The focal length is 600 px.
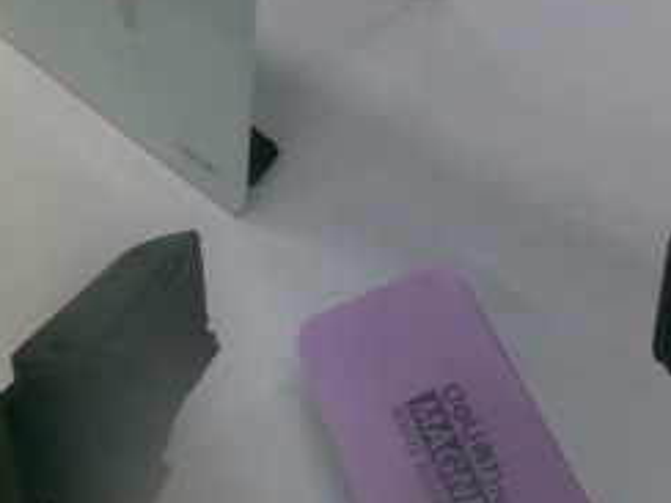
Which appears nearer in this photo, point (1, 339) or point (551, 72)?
point (1, 339)

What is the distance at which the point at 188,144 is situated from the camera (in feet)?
0.69

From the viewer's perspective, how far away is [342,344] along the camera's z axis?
16.2 cm

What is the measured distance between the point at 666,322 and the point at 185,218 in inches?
6.59

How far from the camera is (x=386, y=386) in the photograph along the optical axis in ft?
0.51

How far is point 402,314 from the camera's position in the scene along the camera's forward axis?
16.3cm

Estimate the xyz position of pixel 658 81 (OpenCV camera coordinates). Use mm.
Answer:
(127, -67, 223)

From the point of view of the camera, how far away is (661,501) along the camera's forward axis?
16.1 centimetres

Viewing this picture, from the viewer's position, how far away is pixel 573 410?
0.17 meters

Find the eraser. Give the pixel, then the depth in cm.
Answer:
[460, 438], 14.7 cm

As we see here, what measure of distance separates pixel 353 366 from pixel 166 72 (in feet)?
0.38

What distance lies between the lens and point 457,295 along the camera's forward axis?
0.16 metres

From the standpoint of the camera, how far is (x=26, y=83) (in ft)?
0.84

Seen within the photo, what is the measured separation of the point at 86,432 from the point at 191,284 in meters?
0.03

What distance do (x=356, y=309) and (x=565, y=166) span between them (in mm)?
101

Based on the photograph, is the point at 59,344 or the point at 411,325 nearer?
the point at 59,344

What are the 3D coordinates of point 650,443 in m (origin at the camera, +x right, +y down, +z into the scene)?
(0.090, 0.055, 0.167)
